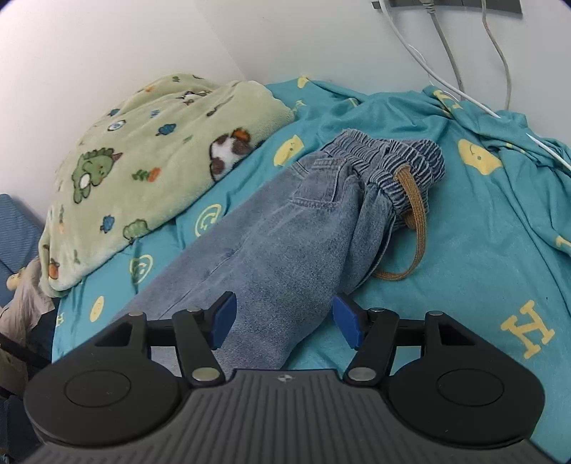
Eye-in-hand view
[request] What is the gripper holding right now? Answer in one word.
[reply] Nothing
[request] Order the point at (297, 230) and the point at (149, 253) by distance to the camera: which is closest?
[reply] The point at (297, 230)
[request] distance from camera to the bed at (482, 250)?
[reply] Roughly 18.3 centimetres
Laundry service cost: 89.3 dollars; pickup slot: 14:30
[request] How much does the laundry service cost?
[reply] The laundry service costs 89.3 dollars.
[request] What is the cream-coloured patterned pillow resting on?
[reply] The cream-coloured pillow is resting on the teal patterned sheet of the bed.
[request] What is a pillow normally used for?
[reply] A pillow is normally used to support the head while someone sleeps or rests.
